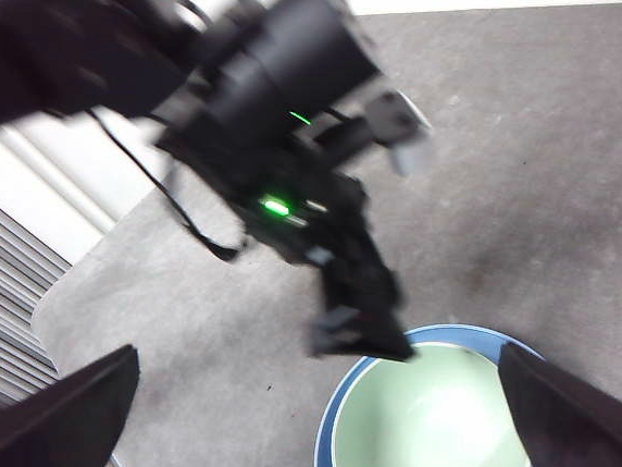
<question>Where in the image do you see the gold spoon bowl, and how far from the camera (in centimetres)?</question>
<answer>This image doesn't seem to have a gold spoon bowl in it.</answer>
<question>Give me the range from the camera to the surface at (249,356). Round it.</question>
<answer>About 52 cm.</answer>
